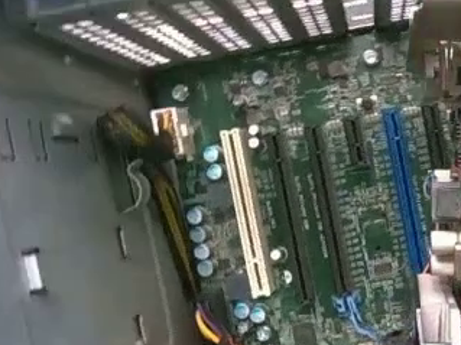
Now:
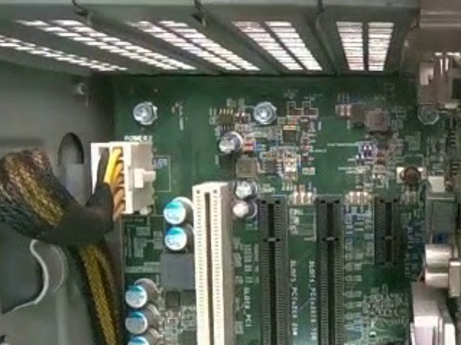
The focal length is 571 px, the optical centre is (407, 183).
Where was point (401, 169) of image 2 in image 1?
[359, 100]
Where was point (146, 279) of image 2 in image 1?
[199, 206]
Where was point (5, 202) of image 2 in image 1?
[114, 133]
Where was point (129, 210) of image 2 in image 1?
[181, 151]
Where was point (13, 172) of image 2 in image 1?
[115, 116]
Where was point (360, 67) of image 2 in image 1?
[316, 32]
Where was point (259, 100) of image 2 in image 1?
[254, 70]
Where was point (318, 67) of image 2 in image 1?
[289, 37]
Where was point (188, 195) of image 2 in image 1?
[217, 142]
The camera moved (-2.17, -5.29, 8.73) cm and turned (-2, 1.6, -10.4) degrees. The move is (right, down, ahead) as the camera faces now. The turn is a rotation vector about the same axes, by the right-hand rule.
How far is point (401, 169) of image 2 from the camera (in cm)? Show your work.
Same point in image 1: (359, 100)
Lens distortion: small
Corrected for the turn = (359, 100) rotated by (2, -1.6, 10.4) degrees = (360, 71)
Disparity in y = 71 - 169 = -98 px
Pixels from centre = 71 - 183 = -112 px
Depth = (focal length · move down - pixels from centre · move ahead) / disparity = (571 · (-5.29) - (-112) · 8.73) / (-98) = (-3020.59 - (-977.76)) / (-98) = -2042.83 / (-98) = 20.8 cm
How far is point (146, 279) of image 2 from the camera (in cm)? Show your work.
Same point in image 1: (199, 206)
Lens distortion: small
Corrected for the turn = (199, 206) rotated by (2, -1.6, 10.4) degrees = (182, 147)
Disparity in y = 147 - 279 = -132 px
Pixels from centre = 147 - 183 = -36 px
Depth = (focal length · move down - pixels from centre · move ahead) / disparity = (571 · (-5.29) - (-36) · 8.73) / (-132) = (-3020.59 - (-314.28)) / (-132) = -2706.31 / (-132) = 20.5 cm
